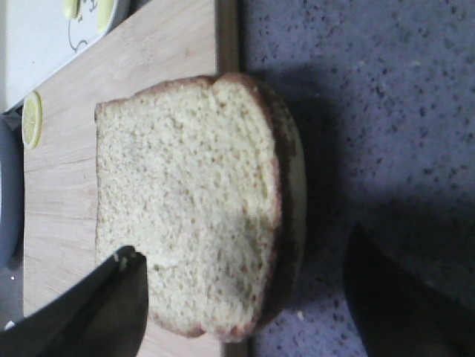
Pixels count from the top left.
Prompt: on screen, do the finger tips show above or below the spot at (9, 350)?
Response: The finger tips appear above the spot at (9, 350) in the picture.

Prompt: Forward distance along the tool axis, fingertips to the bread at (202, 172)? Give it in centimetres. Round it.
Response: Around 4 centimetres to go.

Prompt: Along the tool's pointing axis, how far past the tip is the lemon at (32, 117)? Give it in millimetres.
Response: That'd be 273 millimetres.

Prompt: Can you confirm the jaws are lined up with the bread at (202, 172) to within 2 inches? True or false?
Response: True

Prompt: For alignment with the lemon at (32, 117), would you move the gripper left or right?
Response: Pretty sure it's left.

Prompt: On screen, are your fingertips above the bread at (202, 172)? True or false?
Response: False.

